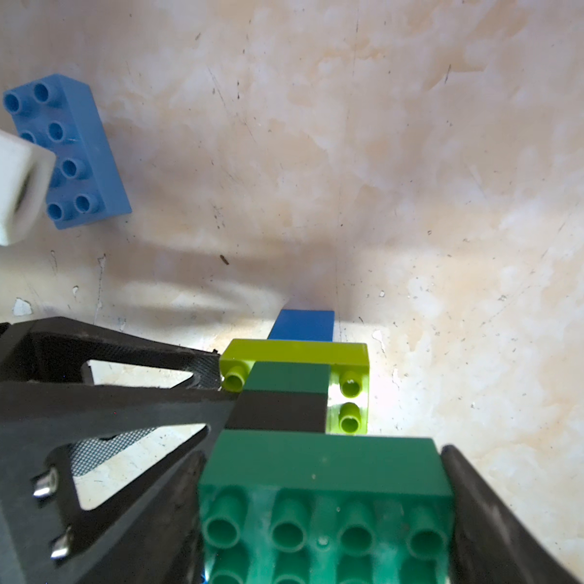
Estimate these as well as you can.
Please give the horizontal and the vertical move that line up the jaws with the small blue brick at (49, 106). Measure in centimeters.
Answer: 13.1 cm left; 8.8 cm up
Camera distance of the small blue brick at (49, 106)? Measure in centimeters.
Answer: 15.6 cm
